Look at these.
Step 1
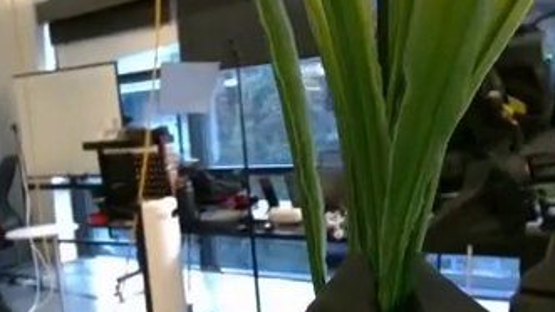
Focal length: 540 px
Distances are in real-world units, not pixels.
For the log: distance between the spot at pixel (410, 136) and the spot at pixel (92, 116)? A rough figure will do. 4.1 m
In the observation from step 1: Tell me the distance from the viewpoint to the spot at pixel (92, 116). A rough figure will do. 4.0 m
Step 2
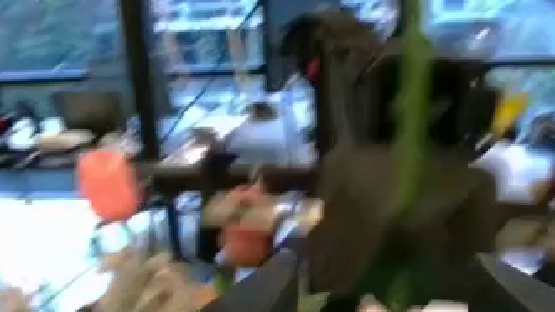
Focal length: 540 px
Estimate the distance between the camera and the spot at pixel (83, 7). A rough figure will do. 3.4 m
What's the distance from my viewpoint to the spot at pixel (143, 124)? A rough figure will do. 1.1 m
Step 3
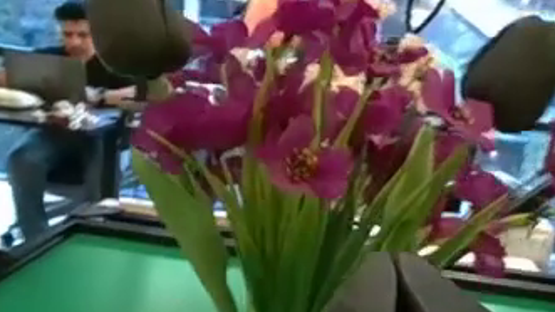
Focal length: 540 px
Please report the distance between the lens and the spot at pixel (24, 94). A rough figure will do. 2.3 m
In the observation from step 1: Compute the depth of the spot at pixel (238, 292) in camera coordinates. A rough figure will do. 3.8 m
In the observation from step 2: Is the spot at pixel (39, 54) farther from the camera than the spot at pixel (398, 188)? Yes
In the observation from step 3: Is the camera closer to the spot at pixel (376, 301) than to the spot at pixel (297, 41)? Yes
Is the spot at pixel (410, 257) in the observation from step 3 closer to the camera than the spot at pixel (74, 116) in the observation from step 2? Yes
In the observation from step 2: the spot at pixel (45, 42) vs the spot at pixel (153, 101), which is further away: The spot at pixel (45, 42)
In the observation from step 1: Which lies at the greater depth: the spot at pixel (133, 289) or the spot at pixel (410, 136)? The spot at pixel (133, 289)
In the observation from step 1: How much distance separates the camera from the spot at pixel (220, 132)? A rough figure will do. 4.0 m
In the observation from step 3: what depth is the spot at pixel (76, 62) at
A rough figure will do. 2.4 m
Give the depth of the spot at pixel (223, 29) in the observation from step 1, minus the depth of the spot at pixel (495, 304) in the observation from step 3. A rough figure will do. 3.3 m
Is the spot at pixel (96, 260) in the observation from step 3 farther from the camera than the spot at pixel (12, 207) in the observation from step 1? No
